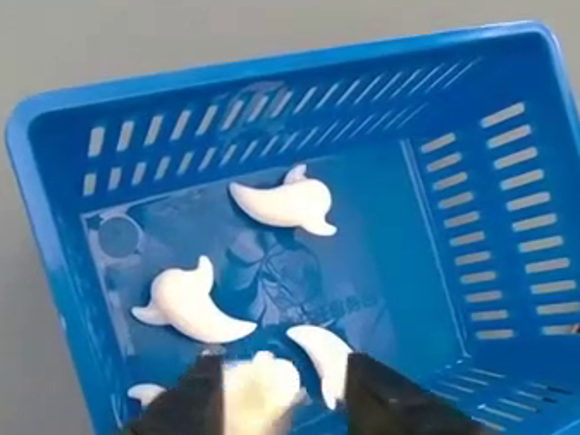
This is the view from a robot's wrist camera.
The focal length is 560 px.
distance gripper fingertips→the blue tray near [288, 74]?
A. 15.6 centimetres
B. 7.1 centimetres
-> B
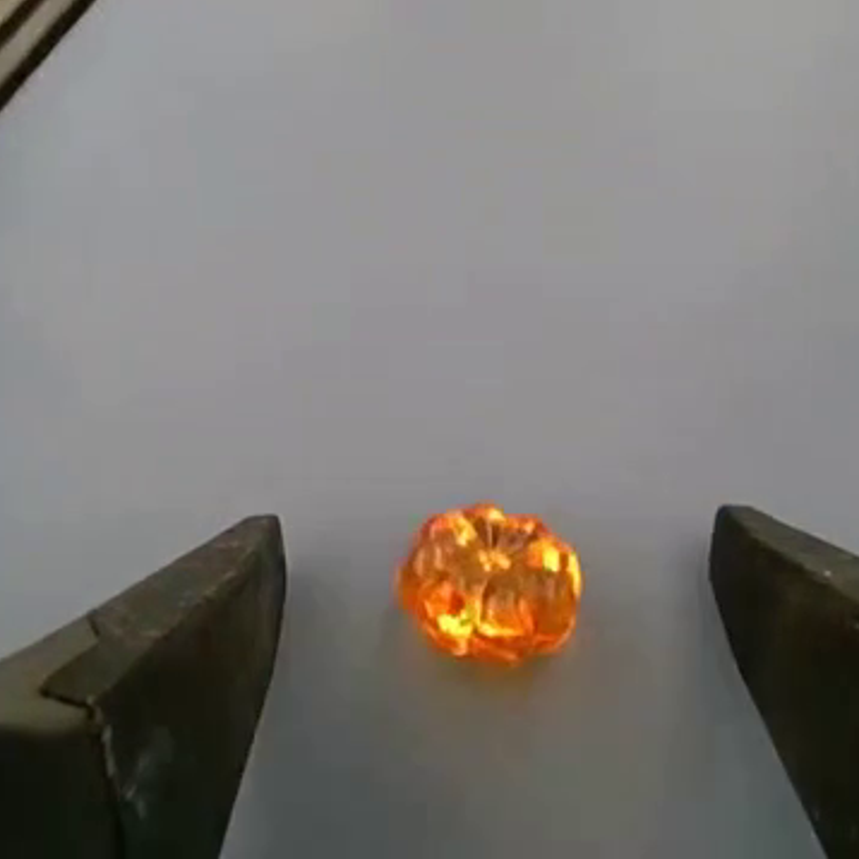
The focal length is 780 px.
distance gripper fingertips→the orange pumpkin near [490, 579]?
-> 0.9 centimetres
